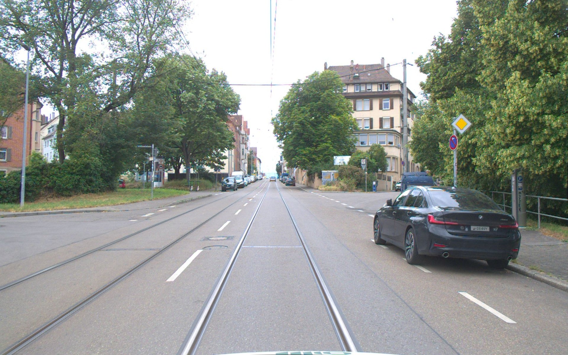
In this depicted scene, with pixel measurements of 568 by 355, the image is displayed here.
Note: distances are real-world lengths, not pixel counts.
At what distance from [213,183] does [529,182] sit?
60949 millimetres

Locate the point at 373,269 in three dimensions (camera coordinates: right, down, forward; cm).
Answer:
(145, 155, 819)

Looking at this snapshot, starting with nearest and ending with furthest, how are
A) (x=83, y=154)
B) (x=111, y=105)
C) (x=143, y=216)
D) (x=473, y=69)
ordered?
(x=143, y=216), (x=473, y=69), (x=83, y=154), (x=111, y=105)

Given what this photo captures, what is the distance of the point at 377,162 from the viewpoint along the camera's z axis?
68983 mm

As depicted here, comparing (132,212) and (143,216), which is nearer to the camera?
(143,216)

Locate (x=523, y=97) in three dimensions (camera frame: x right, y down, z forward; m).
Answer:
(6.35, -1.98, 12.92)

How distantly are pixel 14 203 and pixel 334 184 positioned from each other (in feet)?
131

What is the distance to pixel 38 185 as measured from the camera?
2879 cm

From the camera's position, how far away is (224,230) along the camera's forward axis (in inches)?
532

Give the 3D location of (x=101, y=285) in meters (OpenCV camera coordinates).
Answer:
(-2.72, 1.54, 6.94)

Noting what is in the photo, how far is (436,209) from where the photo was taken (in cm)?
826

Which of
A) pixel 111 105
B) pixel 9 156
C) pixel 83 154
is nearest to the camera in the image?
pixel 83 154

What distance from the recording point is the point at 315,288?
661 cm

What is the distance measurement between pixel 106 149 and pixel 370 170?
4203 cm

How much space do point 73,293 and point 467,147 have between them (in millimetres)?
15335

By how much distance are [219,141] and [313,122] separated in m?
20.8

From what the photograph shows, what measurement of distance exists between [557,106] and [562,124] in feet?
2.28

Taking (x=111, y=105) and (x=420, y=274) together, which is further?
(x=111, y=105)

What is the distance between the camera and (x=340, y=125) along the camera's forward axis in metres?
70.7

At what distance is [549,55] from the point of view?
14293 millimetres

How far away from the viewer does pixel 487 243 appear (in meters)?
7.49

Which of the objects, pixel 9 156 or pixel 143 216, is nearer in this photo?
pixel 143 216

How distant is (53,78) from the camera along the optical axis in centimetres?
3258
